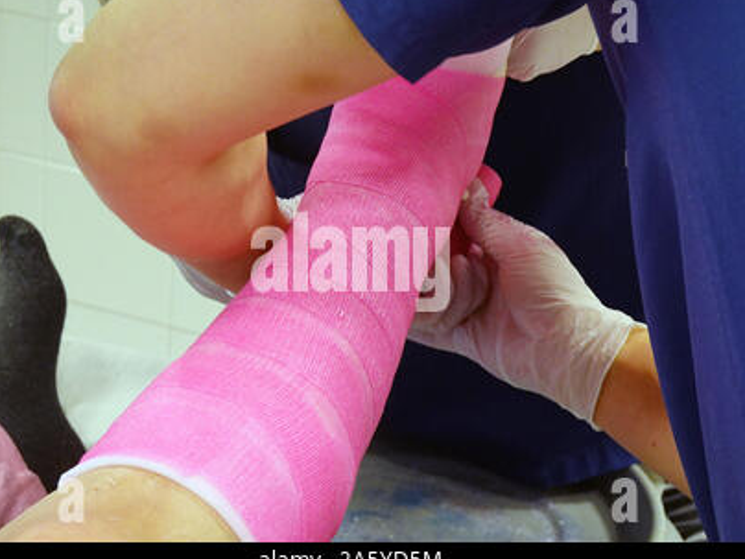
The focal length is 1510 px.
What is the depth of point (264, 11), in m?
0.723
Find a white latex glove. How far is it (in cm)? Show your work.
Pixel: (526, 312)
Edge pixels: (460, 214), (600, 390)
Apparent size = sqrt((600 - 460)^2 + (390 - 214)^2) = 225 px
Physical size: about 15.0 cm
Distance = focal length * physical size / apparent size = 1510 * 15.0 / 225 = 100.7 cm
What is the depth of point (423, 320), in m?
1.027
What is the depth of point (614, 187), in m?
1.067
